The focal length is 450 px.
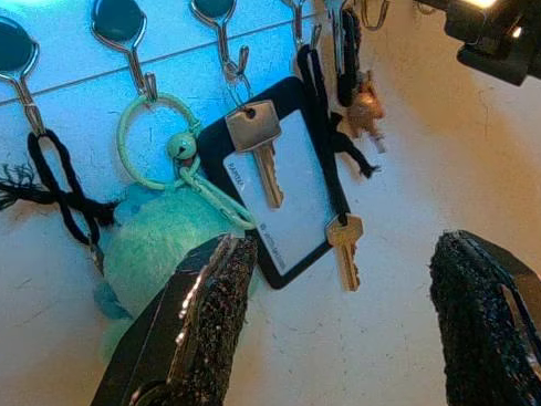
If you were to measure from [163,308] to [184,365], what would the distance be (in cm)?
1.3

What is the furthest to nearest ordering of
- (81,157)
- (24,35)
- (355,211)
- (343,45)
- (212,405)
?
(355,211) → (343,45) → (81,157) → (24,35) → (212,405)

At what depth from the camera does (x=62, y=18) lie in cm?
17.5

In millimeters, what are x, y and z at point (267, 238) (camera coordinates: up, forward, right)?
(-19, 245, -2)

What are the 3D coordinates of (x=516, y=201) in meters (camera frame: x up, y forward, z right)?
(0.001, 0.353, 0.198)

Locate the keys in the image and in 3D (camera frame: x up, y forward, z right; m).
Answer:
(361, 107), at (0.053, 0.246, 0.050)

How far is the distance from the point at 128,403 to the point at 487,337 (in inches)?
2.31

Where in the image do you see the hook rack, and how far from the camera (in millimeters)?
(117, 17), 182 millimeters

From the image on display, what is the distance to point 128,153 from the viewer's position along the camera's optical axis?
0.200 metres

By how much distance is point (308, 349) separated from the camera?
0.288m

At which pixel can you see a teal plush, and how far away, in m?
[162, 245], 0.185 m

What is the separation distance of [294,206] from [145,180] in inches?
3.39

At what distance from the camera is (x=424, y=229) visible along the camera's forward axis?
31.0 cm

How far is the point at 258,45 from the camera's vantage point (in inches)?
8.59

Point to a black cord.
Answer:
[58,189]

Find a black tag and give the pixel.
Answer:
(283, 189)

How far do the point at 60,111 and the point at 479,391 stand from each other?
0.176 m

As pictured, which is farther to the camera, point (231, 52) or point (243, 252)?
point (231, 52)

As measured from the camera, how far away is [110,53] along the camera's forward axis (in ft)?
0.612

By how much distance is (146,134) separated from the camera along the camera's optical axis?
0.664 feet

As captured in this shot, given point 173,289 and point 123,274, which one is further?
point 123,274

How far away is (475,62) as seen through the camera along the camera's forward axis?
0.170 metres
